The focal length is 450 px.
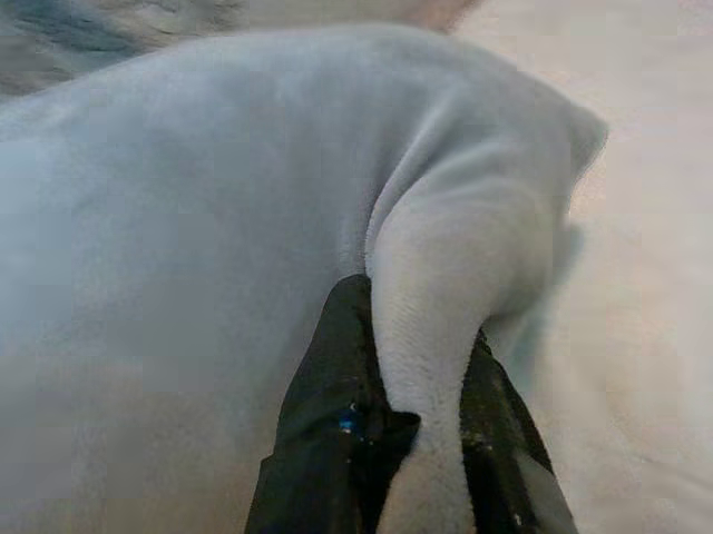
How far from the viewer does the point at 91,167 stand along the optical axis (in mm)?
103

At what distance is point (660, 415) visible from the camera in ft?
0.83

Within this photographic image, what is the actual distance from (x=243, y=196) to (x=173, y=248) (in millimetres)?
21

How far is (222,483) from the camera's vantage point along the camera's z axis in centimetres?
7.5

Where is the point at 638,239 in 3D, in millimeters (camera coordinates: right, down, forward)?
(216, -20, 343)

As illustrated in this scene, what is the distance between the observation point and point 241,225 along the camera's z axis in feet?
0.34

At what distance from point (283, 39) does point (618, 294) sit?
0.928 ft

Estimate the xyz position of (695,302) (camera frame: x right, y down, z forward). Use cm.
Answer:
(22.0, 2.3, 29.2)

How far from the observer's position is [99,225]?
0.10 metres

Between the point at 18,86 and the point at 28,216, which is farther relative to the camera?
the point at 18,86

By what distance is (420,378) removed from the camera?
0.06 m

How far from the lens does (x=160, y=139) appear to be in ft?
0.36

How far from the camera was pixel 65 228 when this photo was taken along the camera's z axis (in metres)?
0.10

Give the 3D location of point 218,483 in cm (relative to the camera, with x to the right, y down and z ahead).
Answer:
(-2.2, 3.6, 7.5)

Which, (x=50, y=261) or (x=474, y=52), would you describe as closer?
(x=50, y=261)

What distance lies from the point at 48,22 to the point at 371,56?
0.963 ft

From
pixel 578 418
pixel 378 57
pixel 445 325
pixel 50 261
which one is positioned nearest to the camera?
pixel 445 325

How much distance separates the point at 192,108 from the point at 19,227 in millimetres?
47

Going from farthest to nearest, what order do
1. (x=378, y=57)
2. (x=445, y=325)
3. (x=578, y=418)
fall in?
1. (x=578, y=418)
2. (x=378, y=57)
3. (x=445, y=325)

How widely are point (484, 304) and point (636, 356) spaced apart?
10.12 inches

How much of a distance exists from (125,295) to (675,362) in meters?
0.30

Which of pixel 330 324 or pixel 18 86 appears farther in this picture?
pixel 18 86

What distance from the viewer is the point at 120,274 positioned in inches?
3.57
